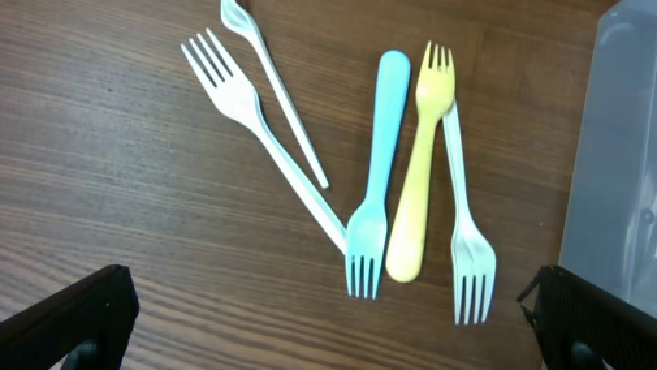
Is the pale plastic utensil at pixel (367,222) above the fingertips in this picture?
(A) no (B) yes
(B) yes
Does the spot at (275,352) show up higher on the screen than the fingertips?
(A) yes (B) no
(B) no
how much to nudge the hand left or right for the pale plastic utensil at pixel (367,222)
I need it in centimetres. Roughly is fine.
2 cm right.
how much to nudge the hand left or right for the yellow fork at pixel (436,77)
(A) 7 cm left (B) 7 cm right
(B) 7 cm right
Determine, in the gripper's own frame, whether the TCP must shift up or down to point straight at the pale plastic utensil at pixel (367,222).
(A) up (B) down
(B) down
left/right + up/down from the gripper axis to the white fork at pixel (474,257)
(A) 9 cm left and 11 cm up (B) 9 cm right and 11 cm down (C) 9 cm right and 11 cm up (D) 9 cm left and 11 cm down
(B) 9 cm right and 11 cm down
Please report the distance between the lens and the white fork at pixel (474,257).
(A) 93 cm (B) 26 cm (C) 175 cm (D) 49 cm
(B) 26 cm
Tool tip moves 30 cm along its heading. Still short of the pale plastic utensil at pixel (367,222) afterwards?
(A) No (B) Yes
(A) No
